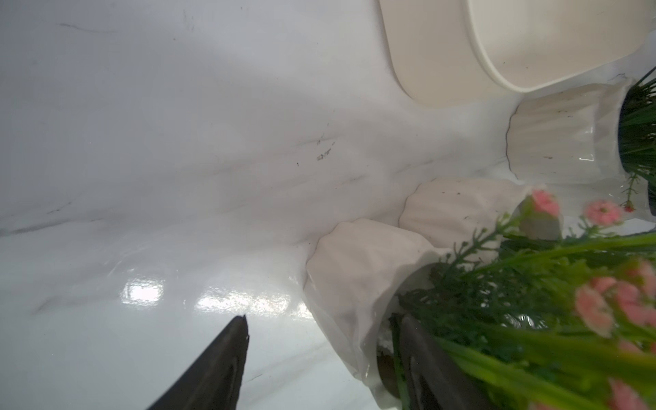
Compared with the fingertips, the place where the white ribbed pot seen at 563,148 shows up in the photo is higher.
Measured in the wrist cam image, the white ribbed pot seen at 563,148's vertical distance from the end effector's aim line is 29 mm up.
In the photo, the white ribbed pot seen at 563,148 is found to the right of the gripper.
